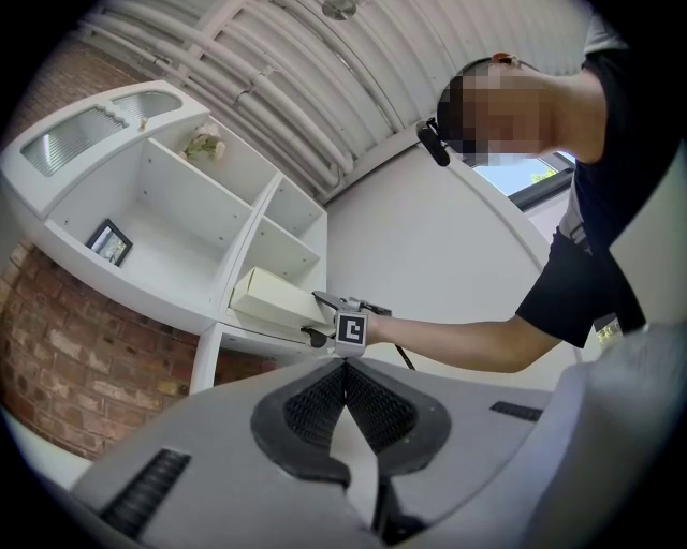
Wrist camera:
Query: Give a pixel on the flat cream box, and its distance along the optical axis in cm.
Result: 274,296, 29.2 cm
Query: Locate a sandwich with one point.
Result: no sandwich in this image
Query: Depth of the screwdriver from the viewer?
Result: no screwdriver visible
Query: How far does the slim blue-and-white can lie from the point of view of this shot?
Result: no slim blue-and-white can in this image
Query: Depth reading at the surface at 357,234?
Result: ~113.8 cm
